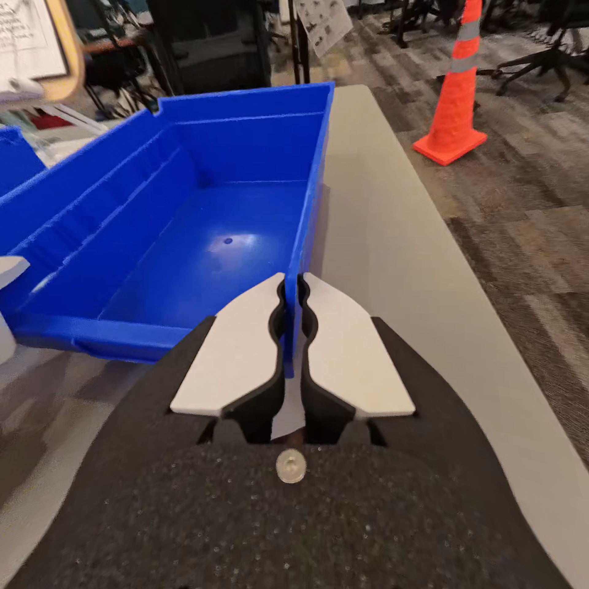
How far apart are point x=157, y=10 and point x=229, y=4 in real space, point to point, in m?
Approx. 0.307 m.

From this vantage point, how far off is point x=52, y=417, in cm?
Approx. 19.1 cm.

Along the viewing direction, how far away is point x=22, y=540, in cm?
Approx. 14.9 cm.

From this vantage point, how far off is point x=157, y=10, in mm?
Approx. 1051 mm.

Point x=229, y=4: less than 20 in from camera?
No.

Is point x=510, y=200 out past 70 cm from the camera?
Yes.

